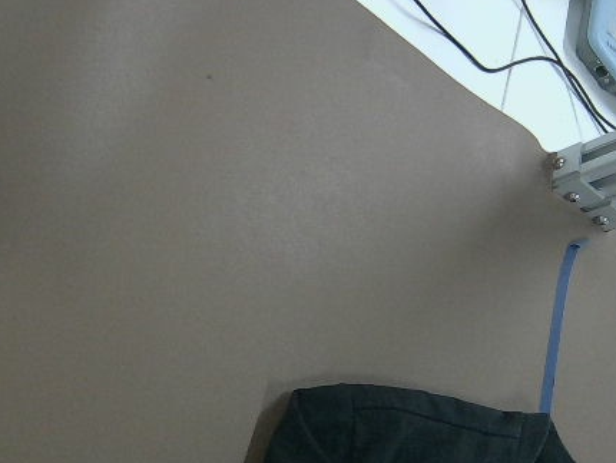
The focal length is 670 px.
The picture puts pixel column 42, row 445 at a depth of 25.5 centimetres.
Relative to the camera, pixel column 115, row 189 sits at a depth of 30.1 centimetres.
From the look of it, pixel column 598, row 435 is 44.1 centimetres from the camera.
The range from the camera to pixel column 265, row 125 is 35.9 centimetres.
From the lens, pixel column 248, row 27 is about 37.2 centimetres away.
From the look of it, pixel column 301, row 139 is 37.1 centimetres from the camera.
